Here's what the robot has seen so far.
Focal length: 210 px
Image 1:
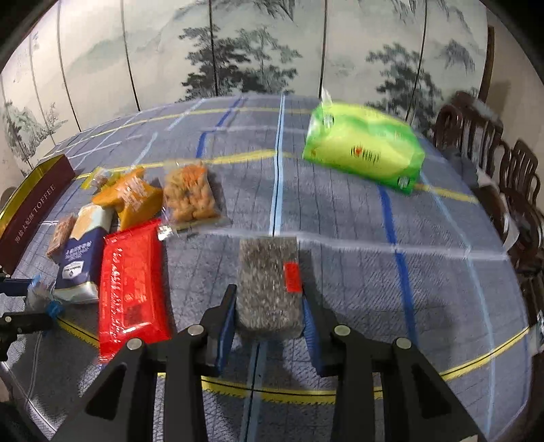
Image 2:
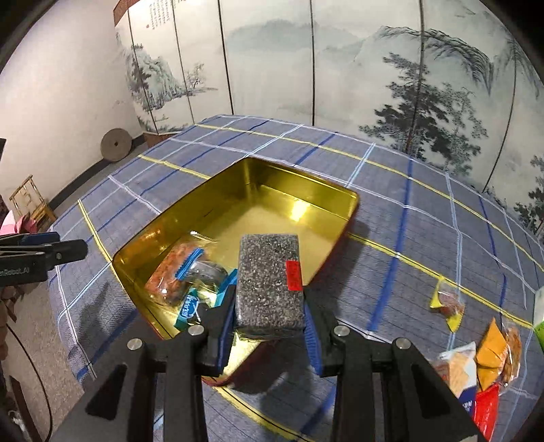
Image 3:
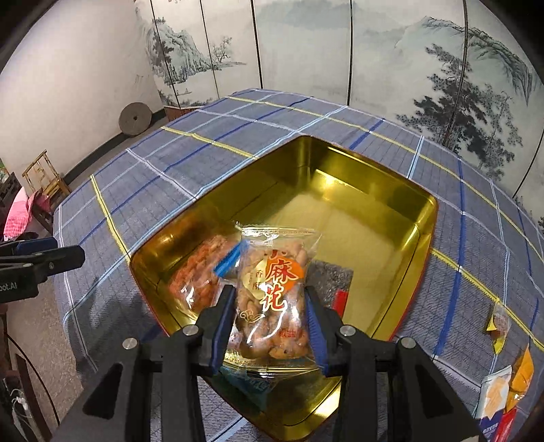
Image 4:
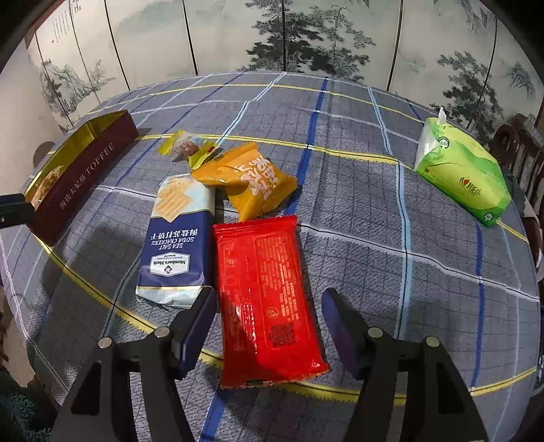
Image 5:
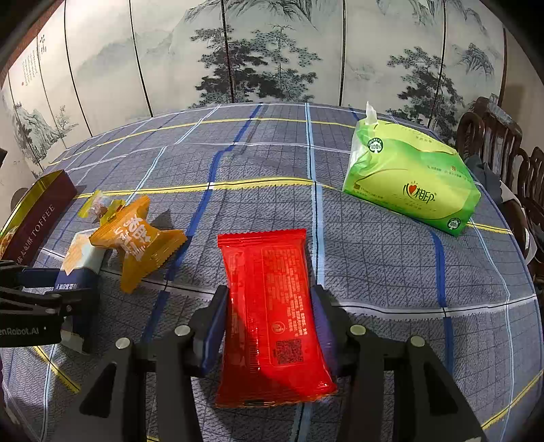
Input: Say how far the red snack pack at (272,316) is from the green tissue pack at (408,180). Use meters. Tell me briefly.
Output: The distance is about 0.148 meters.
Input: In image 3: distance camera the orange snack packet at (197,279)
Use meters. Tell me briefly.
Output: Depth: 0.159 meters.
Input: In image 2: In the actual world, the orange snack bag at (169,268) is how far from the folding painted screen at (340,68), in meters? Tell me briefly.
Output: That's roughly 0.996 meters.
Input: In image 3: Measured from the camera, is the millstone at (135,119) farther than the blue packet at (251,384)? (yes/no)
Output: yes
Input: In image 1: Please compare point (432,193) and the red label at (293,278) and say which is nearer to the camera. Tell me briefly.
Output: Looks like the red label at (293,278).
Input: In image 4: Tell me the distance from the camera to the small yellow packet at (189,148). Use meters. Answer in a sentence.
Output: The camera is 0.196 meters from the small yellow packet at (189,148).
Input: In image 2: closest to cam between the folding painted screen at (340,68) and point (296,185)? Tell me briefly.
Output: Point (296,185), by the look of it.
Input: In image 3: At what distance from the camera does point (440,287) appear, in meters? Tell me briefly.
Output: Maybe 0.150 meters.
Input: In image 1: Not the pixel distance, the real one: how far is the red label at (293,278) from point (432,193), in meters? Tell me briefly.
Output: It's about 0.235 meters.
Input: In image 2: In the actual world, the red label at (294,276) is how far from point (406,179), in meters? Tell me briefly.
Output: 0.363 meters or so.
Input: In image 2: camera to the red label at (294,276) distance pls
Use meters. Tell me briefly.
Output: That's 0.109 meters.
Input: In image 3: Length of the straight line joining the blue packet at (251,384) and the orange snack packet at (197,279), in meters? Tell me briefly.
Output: I get 0.091 meters.
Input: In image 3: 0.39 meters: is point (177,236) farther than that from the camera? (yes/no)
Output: no
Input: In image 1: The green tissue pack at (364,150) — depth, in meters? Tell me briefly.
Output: 0.183 meters or so.
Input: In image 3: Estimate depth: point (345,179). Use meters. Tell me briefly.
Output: 0.236 meters, roughly.
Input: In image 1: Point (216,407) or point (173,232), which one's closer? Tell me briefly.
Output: point (216,407)
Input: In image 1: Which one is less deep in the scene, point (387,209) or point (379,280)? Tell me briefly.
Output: Going with point (379,280).
